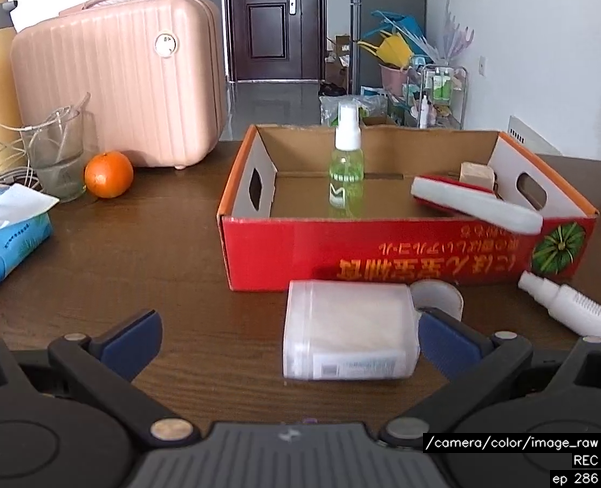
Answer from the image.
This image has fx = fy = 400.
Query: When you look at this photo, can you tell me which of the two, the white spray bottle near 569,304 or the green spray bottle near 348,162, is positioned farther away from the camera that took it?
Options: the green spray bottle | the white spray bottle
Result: the green spray bottle
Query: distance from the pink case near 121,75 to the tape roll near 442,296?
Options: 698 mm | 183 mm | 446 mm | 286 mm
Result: 446 mm
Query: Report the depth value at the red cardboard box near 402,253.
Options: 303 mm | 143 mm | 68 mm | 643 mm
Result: 303 mm
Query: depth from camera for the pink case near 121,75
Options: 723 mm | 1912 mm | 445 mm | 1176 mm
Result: 445 mm
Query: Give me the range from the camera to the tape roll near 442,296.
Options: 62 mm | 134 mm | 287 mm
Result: 287 mm
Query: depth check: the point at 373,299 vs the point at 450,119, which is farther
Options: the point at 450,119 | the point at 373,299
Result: the point at 450,119
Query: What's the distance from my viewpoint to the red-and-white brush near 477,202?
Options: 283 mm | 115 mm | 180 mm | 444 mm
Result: 283 mm
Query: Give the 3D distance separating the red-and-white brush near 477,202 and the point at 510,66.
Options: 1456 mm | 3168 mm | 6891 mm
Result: 1456 mm
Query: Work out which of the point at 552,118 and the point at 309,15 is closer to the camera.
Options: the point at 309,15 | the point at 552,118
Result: the point at 552,118
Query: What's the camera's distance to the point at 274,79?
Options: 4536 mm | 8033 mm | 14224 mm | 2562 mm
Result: 4536 mm
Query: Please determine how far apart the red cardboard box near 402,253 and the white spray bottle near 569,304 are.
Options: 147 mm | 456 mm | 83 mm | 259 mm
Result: 147 mm
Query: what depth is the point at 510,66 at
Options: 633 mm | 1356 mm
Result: 1356 mm
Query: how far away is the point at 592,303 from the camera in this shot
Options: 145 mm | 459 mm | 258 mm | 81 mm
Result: 258 mm
